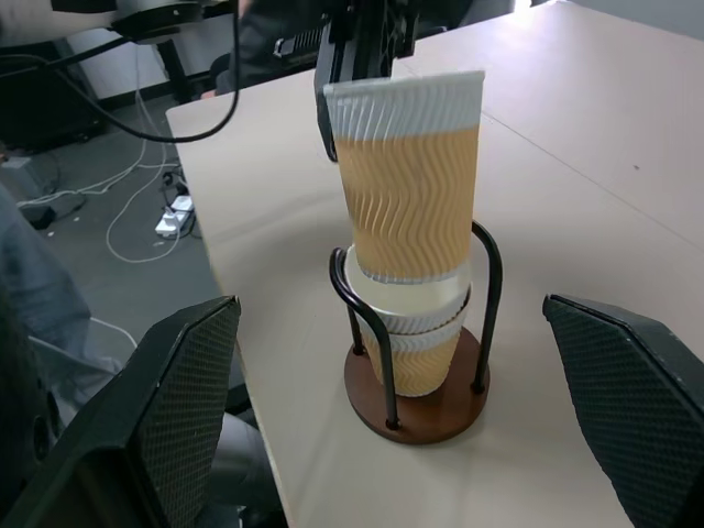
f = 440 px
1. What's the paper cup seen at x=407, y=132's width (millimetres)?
55 millimetres
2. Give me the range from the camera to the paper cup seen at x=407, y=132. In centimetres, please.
16.1 centimetres
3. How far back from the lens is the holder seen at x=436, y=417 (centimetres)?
29.0 centimetres
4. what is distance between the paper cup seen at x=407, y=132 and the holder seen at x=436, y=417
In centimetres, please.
20.2 centimetres
